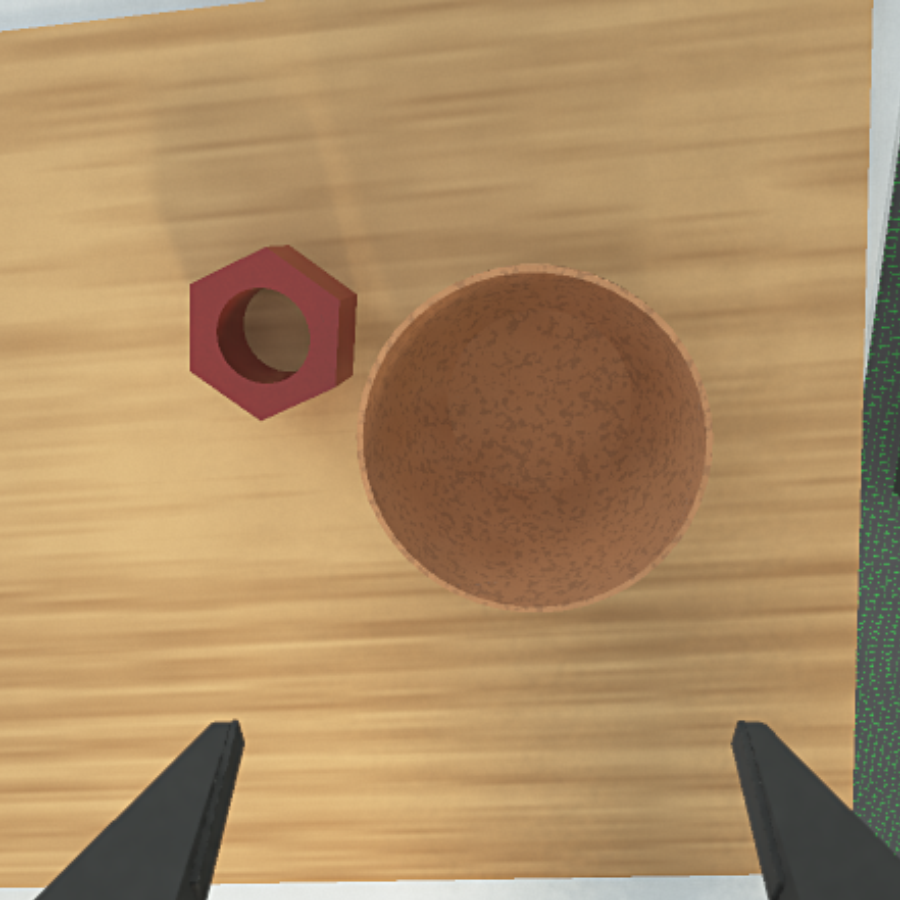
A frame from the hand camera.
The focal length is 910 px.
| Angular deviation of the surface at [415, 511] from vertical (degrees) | 6° |
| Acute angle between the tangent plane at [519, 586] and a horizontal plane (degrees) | 88° |
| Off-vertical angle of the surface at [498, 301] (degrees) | 25° |
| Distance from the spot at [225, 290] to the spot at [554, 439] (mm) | 94 millimetres |
